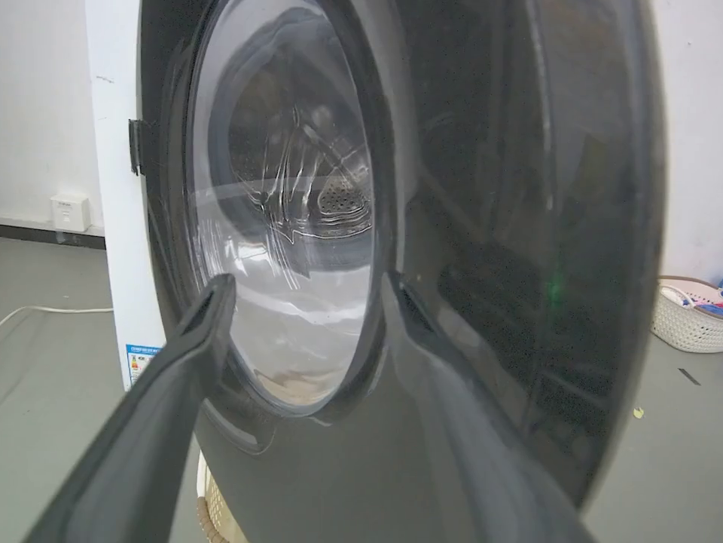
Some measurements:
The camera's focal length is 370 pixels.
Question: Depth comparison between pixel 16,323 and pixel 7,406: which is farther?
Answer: pixel 16,323

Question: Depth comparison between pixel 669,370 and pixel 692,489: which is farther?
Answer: pixel 669,370

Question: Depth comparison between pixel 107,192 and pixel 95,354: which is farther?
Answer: pixel 95,354

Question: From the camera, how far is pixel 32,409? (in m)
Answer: roughly 0.567 m

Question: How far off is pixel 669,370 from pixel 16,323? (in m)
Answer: roughly 1.680 m

